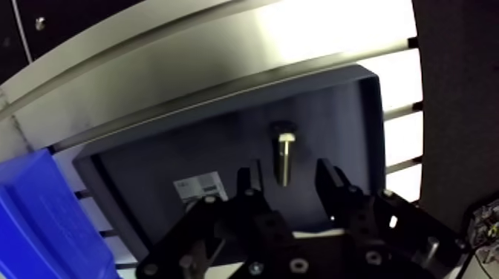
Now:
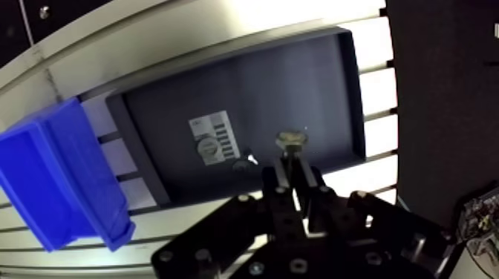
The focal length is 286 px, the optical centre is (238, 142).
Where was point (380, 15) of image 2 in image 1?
[409, 46]
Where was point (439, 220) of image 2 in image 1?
[448, 229]
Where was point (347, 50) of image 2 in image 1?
[372, 99]
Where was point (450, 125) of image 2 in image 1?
[460, 132]
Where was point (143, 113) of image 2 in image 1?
[121, 172]
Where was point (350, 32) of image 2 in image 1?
[376, 76]
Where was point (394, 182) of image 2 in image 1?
hidden
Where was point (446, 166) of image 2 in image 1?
[456, 174]
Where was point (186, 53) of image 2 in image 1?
[166, 102]
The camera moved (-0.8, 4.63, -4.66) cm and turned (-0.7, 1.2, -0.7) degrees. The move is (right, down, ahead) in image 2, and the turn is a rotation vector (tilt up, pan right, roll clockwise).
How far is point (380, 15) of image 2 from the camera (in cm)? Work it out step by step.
Same point in image 1: (409, 46)
Lens distortion: too large to triangulate
Depth by eye: about 22.0 cm
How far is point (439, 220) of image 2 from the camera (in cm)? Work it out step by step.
Same point in image 1: (448, 229)
Lens distortion: too large to triangulate
Depth by eye: about 163.9 cm
